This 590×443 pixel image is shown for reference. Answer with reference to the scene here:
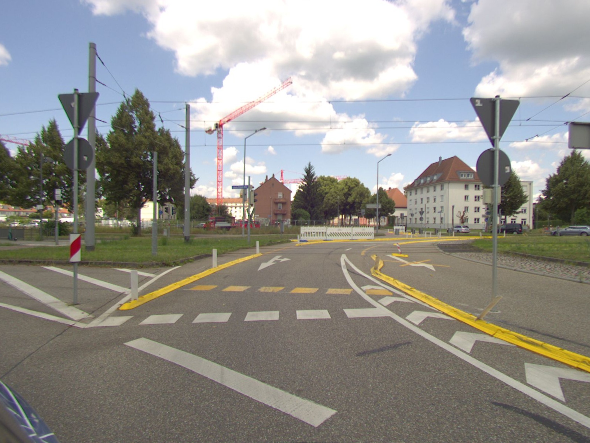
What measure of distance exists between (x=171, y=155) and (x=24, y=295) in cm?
3293

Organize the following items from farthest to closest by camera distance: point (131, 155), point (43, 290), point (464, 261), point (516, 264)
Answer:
point (131, 155), point (464, 261), point (516, 264), point (43, 290)

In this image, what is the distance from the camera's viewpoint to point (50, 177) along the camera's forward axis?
40.8 metres

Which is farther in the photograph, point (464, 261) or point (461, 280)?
point (464, 261)

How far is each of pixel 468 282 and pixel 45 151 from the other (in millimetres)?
44431

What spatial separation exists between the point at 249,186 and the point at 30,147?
102 ft

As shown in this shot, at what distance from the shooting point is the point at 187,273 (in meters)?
9.99

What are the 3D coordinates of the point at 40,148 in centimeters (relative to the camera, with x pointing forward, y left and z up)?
(3955, 2668, 746)

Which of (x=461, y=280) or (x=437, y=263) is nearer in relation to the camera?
(x=461, y=280)

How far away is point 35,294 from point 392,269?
8370 mm

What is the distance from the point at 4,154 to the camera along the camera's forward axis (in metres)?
43.8

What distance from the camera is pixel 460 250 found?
16330 mm

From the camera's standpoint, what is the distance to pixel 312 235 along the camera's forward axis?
27.4 metres

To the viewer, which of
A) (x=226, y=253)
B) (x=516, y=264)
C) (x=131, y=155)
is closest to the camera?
(x=516, y=264)

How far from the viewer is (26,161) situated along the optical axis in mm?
39527

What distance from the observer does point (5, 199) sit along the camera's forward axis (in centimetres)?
4298

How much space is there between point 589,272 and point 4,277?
14.5 m

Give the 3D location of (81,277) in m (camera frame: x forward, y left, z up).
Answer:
(9.75, 5.52, -1.40)

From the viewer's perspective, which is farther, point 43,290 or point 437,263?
point 437,263

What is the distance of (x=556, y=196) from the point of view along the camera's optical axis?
51.2 metres

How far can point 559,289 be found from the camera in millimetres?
6727

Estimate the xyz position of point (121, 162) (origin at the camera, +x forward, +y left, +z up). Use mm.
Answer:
(36035, 16707, 5468)

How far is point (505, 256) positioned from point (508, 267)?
266cm
